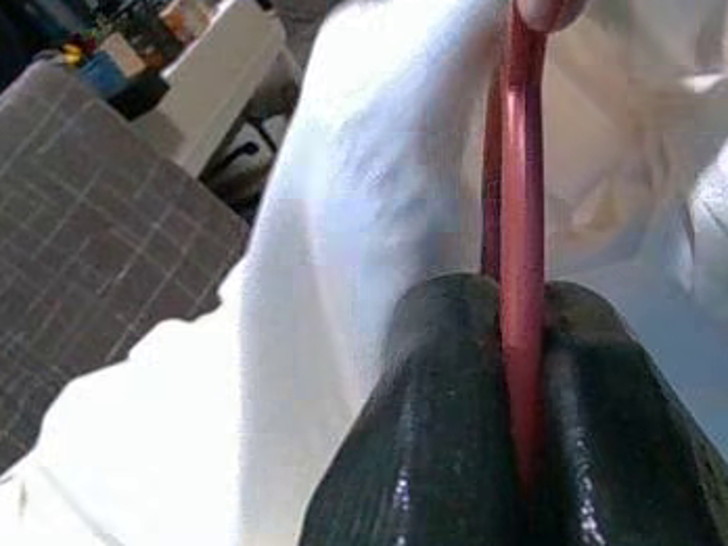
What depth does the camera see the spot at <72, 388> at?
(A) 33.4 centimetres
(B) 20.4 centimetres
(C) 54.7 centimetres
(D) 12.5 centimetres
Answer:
A
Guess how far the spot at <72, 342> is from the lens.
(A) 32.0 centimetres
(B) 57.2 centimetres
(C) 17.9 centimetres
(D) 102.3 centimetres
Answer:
B
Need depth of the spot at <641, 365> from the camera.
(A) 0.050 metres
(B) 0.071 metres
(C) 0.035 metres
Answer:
B
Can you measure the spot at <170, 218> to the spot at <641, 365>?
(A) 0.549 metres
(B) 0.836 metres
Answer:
A
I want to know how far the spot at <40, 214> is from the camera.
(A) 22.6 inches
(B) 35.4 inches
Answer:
A
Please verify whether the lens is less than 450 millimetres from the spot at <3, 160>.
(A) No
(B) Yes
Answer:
A
